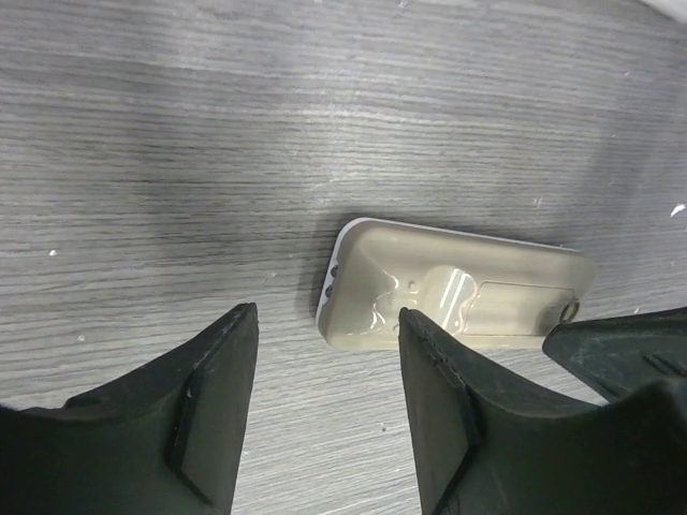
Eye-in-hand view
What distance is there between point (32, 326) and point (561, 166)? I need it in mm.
208 mm

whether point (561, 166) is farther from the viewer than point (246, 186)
yes

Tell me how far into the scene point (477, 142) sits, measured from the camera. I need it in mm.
177 mm

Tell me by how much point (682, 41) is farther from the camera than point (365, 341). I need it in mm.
30 mm

